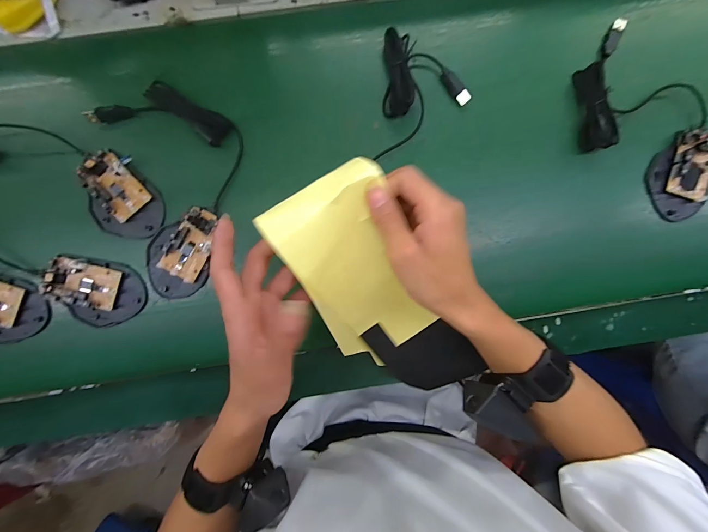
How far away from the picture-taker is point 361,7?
0.380 metres

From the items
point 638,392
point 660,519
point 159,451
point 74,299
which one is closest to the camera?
point 660,519

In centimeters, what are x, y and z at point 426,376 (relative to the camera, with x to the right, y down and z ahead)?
(8.4, 12.8, 37.3)

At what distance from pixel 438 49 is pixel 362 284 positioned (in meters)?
0.293

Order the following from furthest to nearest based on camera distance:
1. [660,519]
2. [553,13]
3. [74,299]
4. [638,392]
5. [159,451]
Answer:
[638,392] → [159,451] → [553,13] → [74,299] → [660,519]

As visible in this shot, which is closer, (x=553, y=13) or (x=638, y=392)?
(x=553, y=13)

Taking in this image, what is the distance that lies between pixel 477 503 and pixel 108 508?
1.588 meters

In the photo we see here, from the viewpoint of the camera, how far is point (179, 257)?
1.176 ft

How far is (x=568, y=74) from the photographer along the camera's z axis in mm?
389

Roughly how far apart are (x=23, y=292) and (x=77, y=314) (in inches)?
2.64

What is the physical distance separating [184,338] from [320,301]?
202 mm

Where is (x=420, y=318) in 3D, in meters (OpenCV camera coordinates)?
(0.069, 0.055, 0.334)

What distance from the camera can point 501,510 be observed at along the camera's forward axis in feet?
0.832

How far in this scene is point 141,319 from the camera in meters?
0.368

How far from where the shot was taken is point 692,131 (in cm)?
37.0

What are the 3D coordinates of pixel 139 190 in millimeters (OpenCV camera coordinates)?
(-241, -85, 359)

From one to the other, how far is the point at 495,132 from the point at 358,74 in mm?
179

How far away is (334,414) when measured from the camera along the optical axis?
491 millimetres

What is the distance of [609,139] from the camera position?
1.168 feet

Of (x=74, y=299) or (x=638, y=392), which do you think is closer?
(x=74, y=299)

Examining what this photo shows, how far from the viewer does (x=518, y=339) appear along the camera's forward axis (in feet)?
0.879

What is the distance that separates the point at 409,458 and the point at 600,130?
42.1 cm

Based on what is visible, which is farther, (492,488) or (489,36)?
(489,36)
